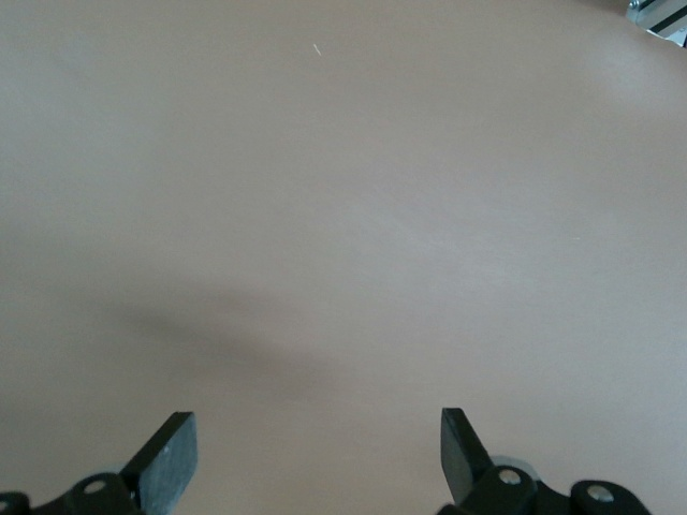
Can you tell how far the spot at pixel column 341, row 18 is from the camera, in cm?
39.4

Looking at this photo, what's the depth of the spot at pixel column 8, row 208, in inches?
14.4

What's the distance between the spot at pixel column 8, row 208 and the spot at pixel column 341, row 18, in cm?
35.1

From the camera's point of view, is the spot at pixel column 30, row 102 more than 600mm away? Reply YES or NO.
NO.

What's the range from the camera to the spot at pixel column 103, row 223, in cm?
37.6

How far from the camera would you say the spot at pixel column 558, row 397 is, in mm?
433

